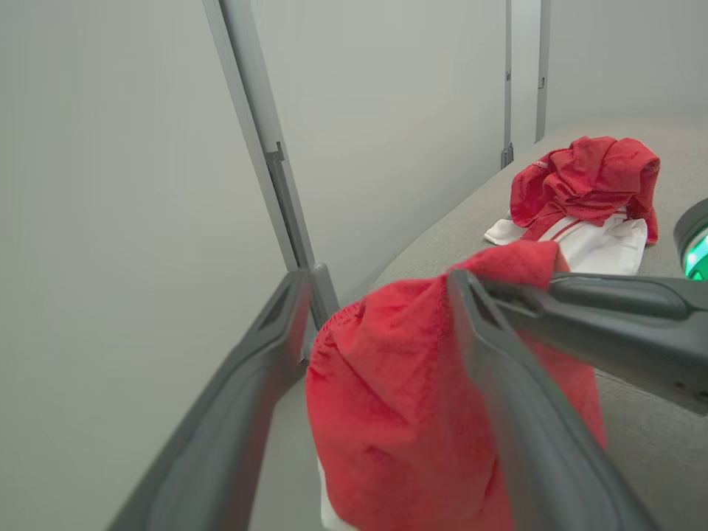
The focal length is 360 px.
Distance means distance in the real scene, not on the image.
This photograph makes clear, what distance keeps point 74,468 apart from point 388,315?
60.3 centimetres

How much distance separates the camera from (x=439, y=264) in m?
0.47

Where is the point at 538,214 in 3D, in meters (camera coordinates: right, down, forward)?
(0.216, -0.060, 0.398)

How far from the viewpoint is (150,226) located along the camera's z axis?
523 mm

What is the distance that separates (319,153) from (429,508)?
0.67m

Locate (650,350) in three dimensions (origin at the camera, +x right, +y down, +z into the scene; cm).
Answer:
(8.1, 2.4, 8.9)

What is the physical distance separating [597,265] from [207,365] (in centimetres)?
59.8

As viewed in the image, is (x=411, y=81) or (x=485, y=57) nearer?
(x=411, y=81)

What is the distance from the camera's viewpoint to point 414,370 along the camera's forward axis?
0.399ft

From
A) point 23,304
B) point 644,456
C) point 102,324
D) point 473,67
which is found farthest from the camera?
point 473,67

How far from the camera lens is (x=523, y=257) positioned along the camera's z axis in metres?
0.11

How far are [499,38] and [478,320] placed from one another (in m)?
1.49

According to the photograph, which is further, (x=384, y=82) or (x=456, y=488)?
(x=384, y=82)

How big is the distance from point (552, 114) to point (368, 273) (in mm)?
1065

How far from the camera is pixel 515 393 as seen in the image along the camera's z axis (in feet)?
0.21

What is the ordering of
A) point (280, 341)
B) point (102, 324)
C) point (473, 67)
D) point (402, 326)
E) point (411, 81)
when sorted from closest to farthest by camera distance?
point (280, 341), point (402, 326), point (102, 324), point (411, 81), point (473, 67)

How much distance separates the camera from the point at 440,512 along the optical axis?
0.14 meters

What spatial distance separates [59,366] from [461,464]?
53.8 cm

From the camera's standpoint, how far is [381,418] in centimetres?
13.0

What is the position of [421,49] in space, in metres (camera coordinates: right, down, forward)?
(0.174, -0.557, 0.888)

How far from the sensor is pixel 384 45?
78.7 cm

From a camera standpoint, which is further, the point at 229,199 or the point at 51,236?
the point at 229,199

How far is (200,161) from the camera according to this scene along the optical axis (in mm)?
555
